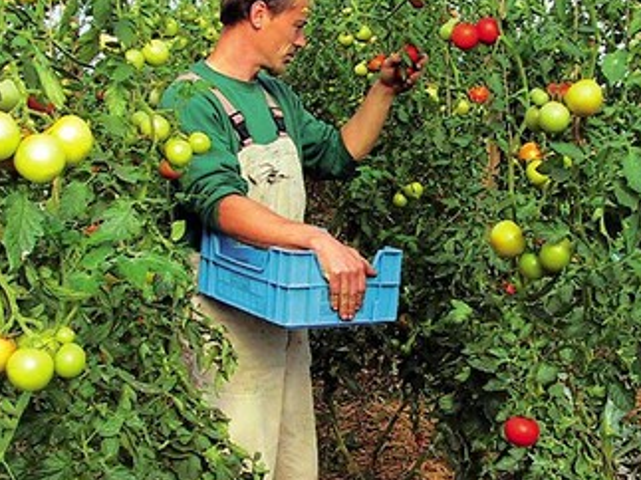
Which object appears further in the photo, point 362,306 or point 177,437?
point 362,306

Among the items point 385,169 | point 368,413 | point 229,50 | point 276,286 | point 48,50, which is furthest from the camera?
point 368,413

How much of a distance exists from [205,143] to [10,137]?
3.02 feet

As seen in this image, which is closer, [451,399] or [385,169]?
[451,399]

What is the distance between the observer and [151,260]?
1.62m

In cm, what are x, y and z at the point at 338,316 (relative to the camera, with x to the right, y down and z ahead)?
(4, 15, 230)

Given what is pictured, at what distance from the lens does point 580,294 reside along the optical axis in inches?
82.5

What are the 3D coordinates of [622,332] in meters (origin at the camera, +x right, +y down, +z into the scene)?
(0.49, 0.15, 1.90)

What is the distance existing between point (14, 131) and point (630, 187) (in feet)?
2.98

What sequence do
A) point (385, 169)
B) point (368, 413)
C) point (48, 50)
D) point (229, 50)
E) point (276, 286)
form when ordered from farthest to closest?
point (368, 413), point (385, 169), point (229, 50), point (276, 286), point (48, 50)

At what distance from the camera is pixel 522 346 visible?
2.26m

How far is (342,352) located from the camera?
3.72 meters

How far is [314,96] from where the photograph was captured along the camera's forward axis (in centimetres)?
407

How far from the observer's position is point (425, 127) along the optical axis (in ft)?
10.6

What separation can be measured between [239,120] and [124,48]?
61 centimetres

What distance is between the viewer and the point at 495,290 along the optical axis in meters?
2.64

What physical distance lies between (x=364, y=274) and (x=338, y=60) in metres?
1.64

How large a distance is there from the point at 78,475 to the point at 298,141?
133 cm

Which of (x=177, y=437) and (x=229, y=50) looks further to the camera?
(x=229, y=50)

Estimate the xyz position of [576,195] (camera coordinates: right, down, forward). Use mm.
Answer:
(443, -78, 2023)

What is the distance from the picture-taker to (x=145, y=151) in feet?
6.97

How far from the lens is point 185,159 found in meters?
2.23

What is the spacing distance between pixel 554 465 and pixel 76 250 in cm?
98
